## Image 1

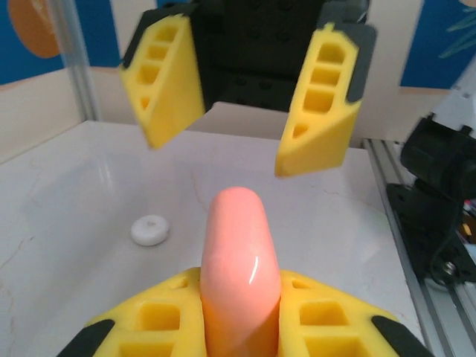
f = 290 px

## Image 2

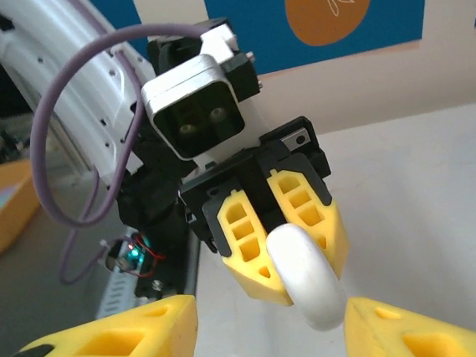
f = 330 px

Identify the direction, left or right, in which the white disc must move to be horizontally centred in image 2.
left
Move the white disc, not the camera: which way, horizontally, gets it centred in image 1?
right
